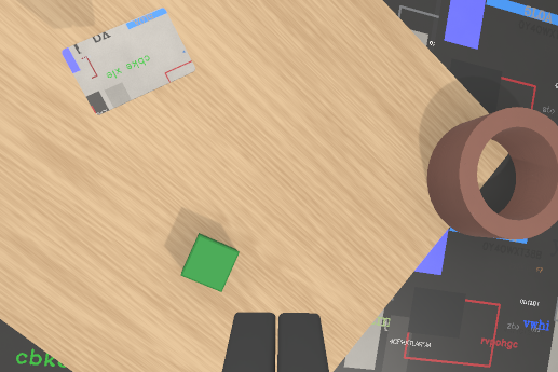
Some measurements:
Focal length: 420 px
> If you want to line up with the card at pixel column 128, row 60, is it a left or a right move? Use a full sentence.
With respect to the fingers, the card at pixel column 128, row 60 is located on the left.
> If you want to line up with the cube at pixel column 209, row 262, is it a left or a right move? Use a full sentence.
With respect to the fingers, the cube at pixel column 209, row 262 is located on the left.
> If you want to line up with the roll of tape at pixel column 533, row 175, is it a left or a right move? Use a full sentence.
With respect to the fingers, the roll of tape at pixel column 533, row 175 is located on the right.
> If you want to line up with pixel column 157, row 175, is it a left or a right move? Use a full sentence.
With respect to the fingers, pixel column 157, row 175 is located on the left.
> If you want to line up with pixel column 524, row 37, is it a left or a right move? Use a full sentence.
With respect to the fingers, pixel column 524, row 37 is located on the right.
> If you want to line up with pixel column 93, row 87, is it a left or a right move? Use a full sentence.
With respect to the fingers, pixel column 93, row 87 is located on the left.
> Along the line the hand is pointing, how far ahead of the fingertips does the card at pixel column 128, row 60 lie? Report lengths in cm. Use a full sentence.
To be level with the card at pixel column 128, row 60, the gripper must still advance 23.7 centimetres.
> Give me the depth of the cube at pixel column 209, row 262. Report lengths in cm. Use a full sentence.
The camera sees the cube at pixel column 209, row 262 at a depth of 31.5 centimetres.
